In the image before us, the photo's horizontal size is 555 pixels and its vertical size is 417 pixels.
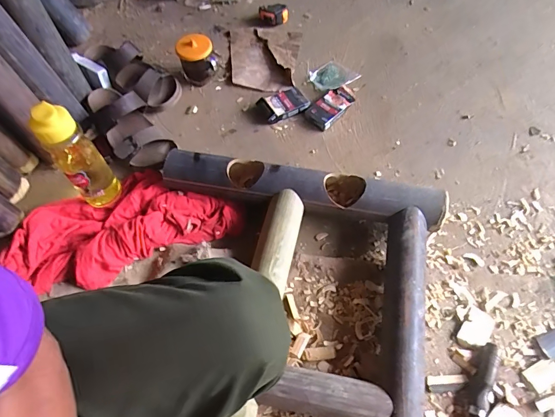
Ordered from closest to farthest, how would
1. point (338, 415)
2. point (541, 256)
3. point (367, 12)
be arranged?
point (338, 415)
point (541, 256)
point (367, 12)

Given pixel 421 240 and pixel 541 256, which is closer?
pixel 421 240

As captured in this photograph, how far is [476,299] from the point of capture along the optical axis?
0.62 m

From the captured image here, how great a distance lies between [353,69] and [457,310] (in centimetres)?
57.3

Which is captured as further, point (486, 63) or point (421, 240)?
point (486, 63)

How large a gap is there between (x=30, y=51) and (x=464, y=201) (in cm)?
82.8

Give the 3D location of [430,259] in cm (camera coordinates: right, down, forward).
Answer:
(26.9, 9.0, 65.9)

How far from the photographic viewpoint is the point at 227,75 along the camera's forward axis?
86.2 centimetres

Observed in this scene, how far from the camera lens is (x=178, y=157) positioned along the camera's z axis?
68.0 centimetres

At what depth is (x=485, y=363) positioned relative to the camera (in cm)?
56.0

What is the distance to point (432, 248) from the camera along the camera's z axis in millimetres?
673

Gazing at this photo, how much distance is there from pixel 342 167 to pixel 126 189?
0.43 meters

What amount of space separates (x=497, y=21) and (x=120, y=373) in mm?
1118

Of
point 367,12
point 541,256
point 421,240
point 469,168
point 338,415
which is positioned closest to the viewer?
point 338,415

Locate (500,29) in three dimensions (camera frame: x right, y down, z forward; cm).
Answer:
(55.6, -44.5, 93.0)

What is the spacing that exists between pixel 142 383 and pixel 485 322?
534mm

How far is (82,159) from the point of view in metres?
0.65

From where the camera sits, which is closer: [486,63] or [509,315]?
[509,315]

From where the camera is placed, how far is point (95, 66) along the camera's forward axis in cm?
79.7

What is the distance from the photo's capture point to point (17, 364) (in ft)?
0.73

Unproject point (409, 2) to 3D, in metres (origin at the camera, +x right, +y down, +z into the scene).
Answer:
(0.348, -0.544, 0.987)

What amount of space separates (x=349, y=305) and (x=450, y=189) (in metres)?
0.32

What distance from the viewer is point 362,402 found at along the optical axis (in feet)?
1.60
